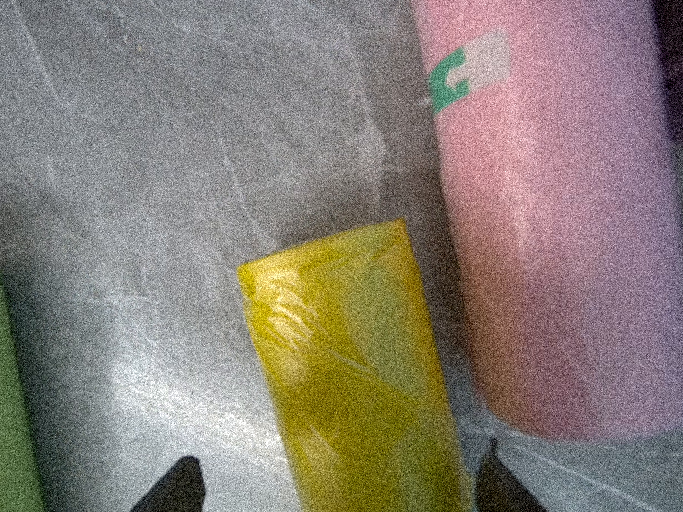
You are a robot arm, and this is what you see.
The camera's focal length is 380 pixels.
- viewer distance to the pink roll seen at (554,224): 8.3 cm
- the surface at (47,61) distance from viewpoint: 12.9 cm
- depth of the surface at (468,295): 10.4 cm
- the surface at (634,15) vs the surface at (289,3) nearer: The surface at (634,15)
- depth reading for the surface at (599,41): 7.9 cm
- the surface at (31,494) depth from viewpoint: 13.0 cm
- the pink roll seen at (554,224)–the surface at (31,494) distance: 18.4 cm
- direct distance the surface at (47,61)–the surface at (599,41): 16.3 cm
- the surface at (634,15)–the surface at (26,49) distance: 17.7 cm
